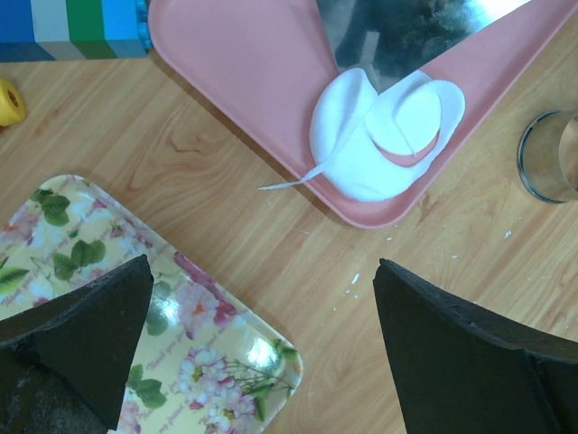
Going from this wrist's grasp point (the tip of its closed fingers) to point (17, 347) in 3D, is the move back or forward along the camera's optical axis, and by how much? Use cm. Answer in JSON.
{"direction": "back", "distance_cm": 8.3}

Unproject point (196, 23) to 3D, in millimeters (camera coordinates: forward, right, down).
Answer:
(257, -62, -129)

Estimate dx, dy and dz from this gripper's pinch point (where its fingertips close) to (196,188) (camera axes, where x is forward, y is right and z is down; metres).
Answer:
(0.115, -0.053, -0.038)

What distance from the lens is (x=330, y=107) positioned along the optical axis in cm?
25.7

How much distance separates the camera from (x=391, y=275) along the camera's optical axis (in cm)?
13.3

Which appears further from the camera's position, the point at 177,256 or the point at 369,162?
the point at 369,162

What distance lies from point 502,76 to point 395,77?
0.098 m

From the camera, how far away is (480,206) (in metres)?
0.303

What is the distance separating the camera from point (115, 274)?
0.116 meters

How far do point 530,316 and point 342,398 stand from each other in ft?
0.532

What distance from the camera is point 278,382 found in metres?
0.274

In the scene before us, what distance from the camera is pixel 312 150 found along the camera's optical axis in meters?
0.265

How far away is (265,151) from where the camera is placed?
0.261 m

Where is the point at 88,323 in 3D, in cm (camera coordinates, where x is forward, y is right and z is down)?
(9.2, -4.9, 2.6)

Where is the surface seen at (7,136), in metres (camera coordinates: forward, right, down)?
(0.241, -0.182, -0.052)

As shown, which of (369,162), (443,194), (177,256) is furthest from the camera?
(443,194)

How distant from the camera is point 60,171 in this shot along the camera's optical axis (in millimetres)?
248

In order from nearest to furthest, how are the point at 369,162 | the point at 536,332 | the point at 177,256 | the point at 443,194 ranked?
1. the point at 536,332
2. the point at 177,256
3. the point at 369,162
4. the point at 443,194

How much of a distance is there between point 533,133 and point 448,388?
27.2 centimetres

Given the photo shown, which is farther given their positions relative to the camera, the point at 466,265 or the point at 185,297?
the point at 466,265

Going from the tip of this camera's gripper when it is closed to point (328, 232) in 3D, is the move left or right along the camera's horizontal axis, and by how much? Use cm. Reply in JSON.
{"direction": "right", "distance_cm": 3.8}

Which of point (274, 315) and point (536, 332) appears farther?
point (274, 315)

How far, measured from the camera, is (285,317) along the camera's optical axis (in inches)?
11.01

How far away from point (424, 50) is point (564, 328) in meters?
0.245

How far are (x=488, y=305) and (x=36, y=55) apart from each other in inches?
14.22

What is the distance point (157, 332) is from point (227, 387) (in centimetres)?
6.3

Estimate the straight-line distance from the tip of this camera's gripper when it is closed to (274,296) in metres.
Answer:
0.134
